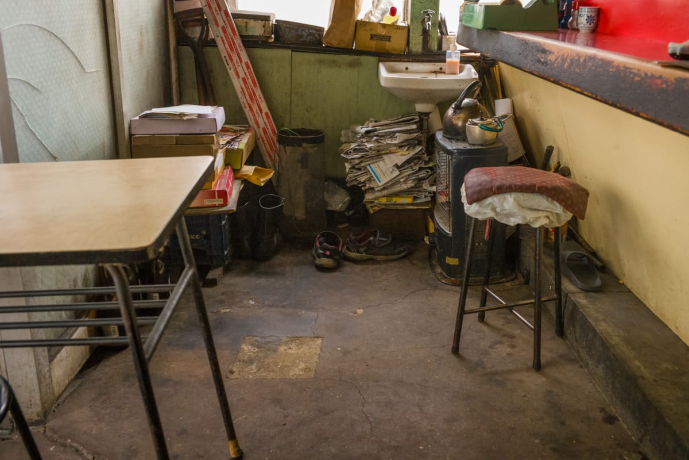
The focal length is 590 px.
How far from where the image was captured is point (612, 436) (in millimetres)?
2031

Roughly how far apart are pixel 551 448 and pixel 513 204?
2.85 ft

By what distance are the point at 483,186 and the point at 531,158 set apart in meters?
1.56

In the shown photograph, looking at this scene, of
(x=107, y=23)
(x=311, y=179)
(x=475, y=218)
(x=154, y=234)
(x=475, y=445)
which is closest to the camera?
(x=154, y=234)

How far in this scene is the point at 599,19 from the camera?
278 cm

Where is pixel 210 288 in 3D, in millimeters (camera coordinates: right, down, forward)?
(-725, 318, 3189)

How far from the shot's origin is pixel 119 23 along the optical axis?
301 cm

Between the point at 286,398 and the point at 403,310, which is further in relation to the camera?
the point at 403,310

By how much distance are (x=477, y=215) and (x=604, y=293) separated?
75 cm

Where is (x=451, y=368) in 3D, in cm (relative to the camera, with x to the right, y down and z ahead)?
(44, 57, 245)

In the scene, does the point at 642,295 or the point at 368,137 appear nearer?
the point at 642,295

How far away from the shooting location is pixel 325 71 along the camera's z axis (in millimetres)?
4105

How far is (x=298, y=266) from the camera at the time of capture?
3.51 meters

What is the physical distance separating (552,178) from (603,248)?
0.77m

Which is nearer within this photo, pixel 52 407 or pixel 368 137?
pixel 52 407

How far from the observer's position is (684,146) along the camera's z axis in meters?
2.11

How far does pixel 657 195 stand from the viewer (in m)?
2.31

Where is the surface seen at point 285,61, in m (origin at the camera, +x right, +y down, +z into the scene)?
(-0.41, -1.16, 4.08)

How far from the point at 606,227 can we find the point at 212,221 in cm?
201

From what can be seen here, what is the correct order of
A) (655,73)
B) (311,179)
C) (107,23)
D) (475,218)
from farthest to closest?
(311,179) → (107,23) → (475,218) → (655,73)

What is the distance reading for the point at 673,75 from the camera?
1411 mm

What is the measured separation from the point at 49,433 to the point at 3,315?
438mm

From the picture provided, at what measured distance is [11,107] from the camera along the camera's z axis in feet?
6.52
